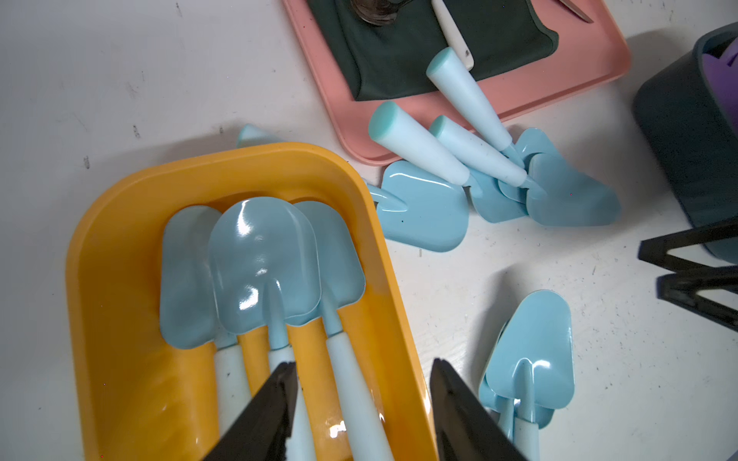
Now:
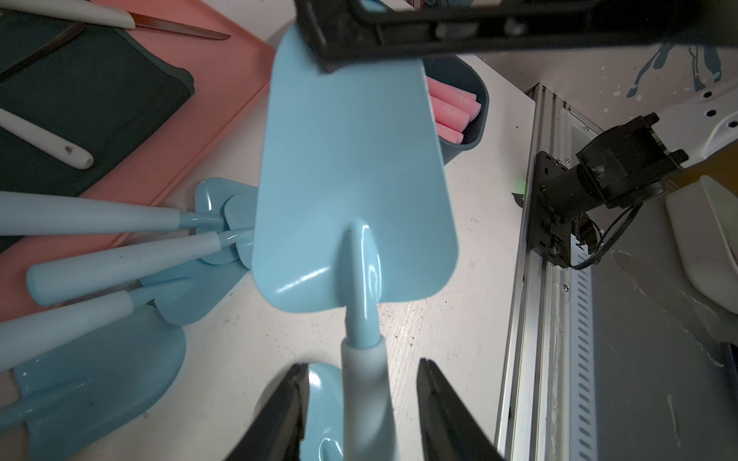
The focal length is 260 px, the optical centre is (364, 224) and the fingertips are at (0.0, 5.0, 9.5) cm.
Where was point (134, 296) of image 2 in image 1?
[468, 175]
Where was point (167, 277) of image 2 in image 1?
[475, 178]
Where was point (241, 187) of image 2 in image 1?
[553, 151]
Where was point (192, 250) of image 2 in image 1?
[508, 172]
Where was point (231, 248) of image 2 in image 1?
[521, 191]
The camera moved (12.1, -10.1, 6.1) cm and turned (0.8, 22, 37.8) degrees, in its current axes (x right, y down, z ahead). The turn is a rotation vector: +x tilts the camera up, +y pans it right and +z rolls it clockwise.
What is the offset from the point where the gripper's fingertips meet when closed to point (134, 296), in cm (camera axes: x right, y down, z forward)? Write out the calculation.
Match in image 1: (468, 175)
Lens distortion: small
Corrected for the turn = (468, 175) rotated by (-0.8, -22, -37.8) degrees = (323, 161)
Disparity in x = 323 − 134 = 189 px
Pixels from centre = 323 − 364 = -41 px
Depth = (focal length × move right − pixels from centre × move ahead) ÷ disparity = (260 × 12.1 − (-41) × 6.1) ÷ 189 = (3146 − (-250.1)) ÷ 189 = 3396.1 ÷ 189 = 18.0 cm
Right of the camera ≈ -16.0 cm
Down from the camera ≈ 4.7 cm
Offset = (right, down, depth) − fingertips = (-16.0, 4.7, 18.0) − (0.0, 5.0, 9.5) = (-16.0, -0.3, 8.5) cm
Is that point where the fingertips would close? no
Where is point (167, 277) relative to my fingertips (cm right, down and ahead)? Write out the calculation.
Match in image 1: (475, 178)
Lens distortion: small
Corrected for the turn = (475, 178) rotated by (-0.8, -22, -37.8) degrees = (329, 160)
Disparity in x = 329 − 167 = 162 px
Pixels from centre = 329 − 364 = -35 px
Depth = (focal length × move right − pixels from centre × move ahead) ÷ disparity = (260 × 12.1 − (-35) × 6.1) ÷ 162 = (3146 − (-213.5)) ÷ 162 = 3359.5 ÷ 162 = 20.7 cm
Right of the camera ≈ -15.7 cm
Down from the camera ≈ 4.0 cm
Offset = (right, down, depth) − fingertips = (-15.7, 4.0, 20.7) − (0.0, 5.0, 9.5) = (-15.7, -1.0, 11.2) cm
Is that point where the fingertips would close? no
